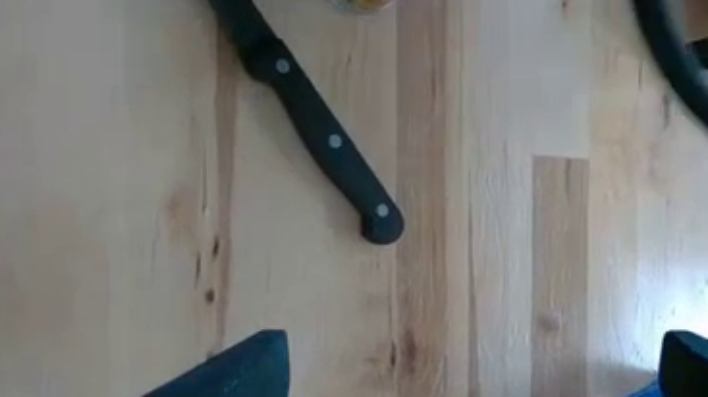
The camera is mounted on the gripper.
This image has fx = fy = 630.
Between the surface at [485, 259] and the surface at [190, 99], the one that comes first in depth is the surface at [190, 99].
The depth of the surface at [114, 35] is twenty-six centimetres.
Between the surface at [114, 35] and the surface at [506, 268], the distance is twenty-two centimetres.
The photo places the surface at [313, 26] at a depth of thirty centimetres.
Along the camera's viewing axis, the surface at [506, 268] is thirty-four centimetres out.
